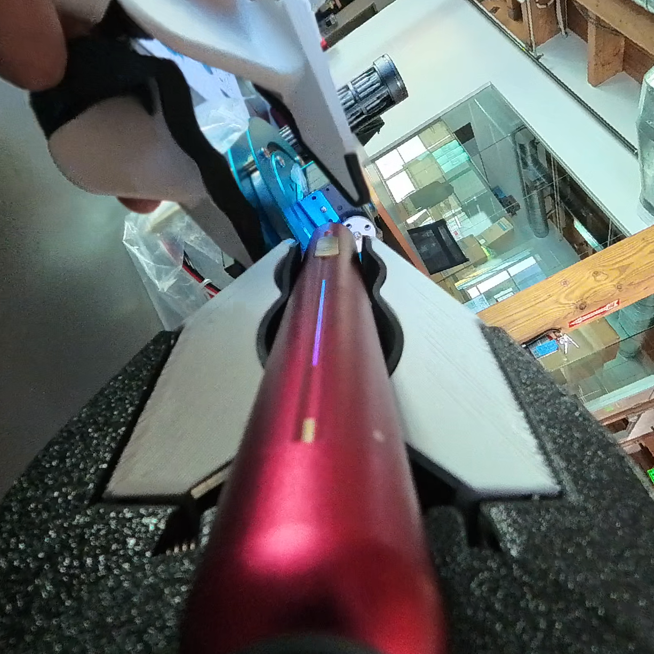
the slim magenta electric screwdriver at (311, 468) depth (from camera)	5 cm
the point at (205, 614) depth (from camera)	5 cm
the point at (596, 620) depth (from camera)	5 cm
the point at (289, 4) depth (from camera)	12 cm
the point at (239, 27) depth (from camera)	12 cm
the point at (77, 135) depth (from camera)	13 cm
